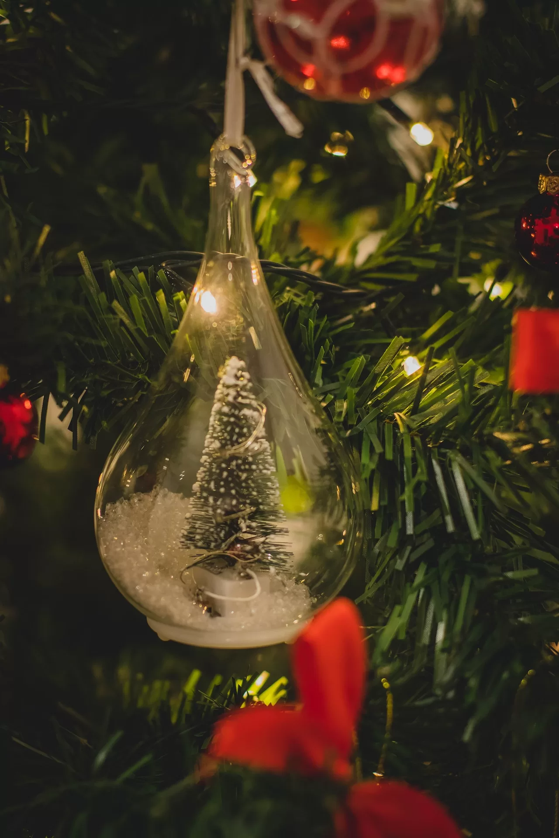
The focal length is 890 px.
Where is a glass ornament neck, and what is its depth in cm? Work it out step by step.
Position in the image: (230, 201)
Edge pixels: (224, 137), (229, 253)
Apparent size = √((229 - 224)² + (253 - 137)²) = 116 px
Physical size ≈ 3.3 cm
Depth = focal length · physical size / apparent size = 890 · 3.3 / 116 = 25.3 cm
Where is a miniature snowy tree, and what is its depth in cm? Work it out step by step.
Position in the image: (237, 481)
Edge pixels: (234, 355), (239, 560)
Apparent size = √((239 - 234)² + (560 - 355)²) = 205 px
Physical size ≈ 5.6 cm
Depth = focal length · physical size / apparent size = 890 · 5.6 / 205 = 24.3 cm
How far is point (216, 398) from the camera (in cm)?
24.8
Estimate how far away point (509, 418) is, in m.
0.25
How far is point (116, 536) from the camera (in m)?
0.25
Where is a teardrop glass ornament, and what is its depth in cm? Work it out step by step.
Position in the image: (229, 461)
Edge pixels: (226, 645), (229, 146)
Apparent size = √((229 - 226)² + (645 - 146)²) = 499 px
Physical size ≈ 13.9 cm
Depth = focal length · physical size / apparent size = 890 · 13.9 / 499 = 24.8 cm
